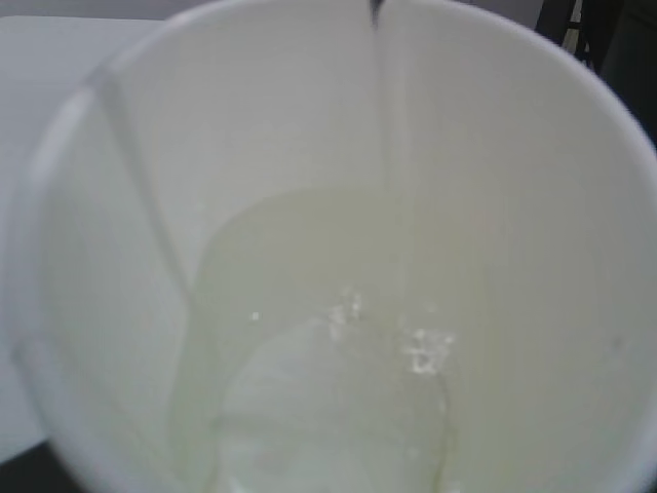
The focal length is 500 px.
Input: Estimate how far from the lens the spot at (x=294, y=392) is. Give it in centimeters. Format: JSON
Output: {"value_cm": 18.6}
